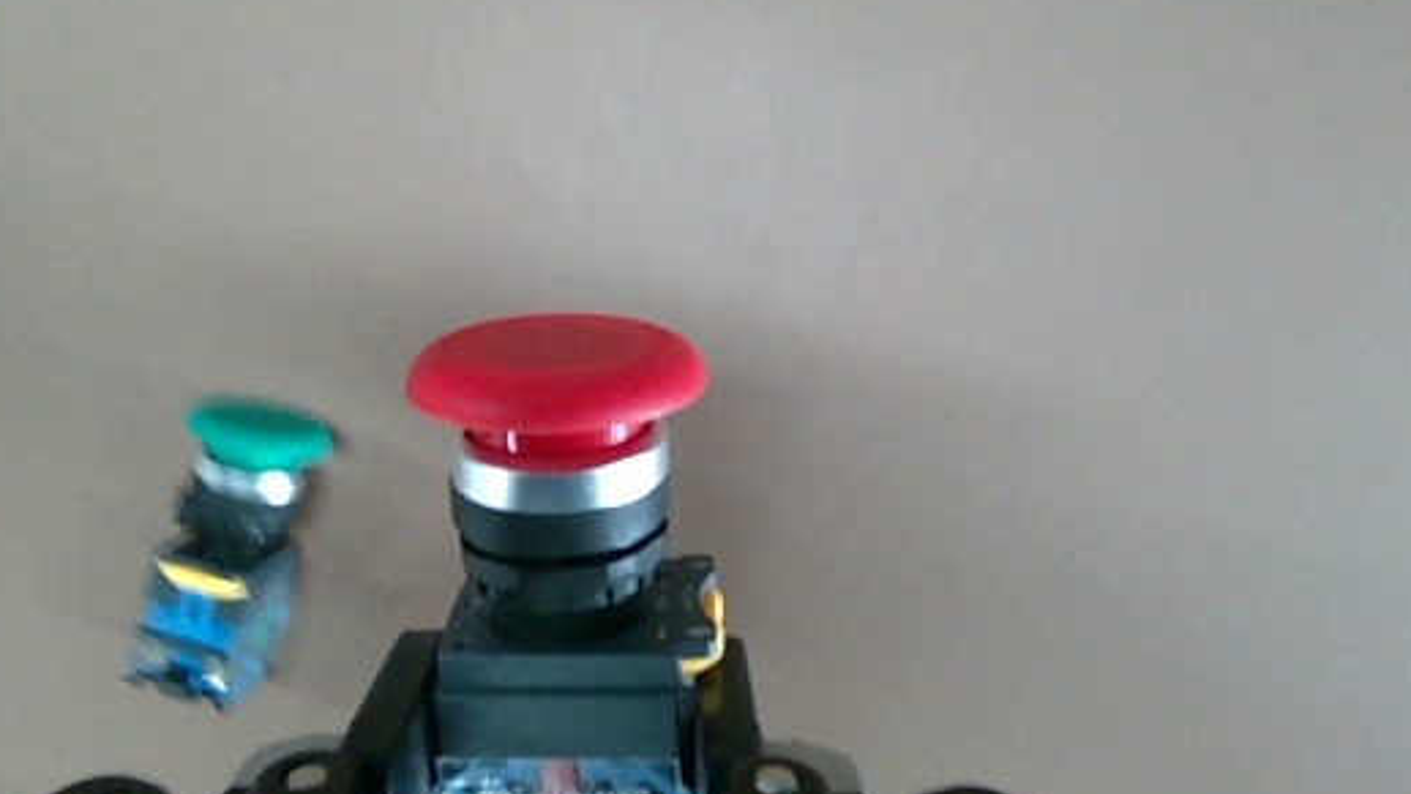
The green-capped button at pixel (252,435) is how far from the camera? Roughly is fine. 11 inches
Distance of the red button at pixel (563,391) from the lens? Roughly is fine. 5 inches
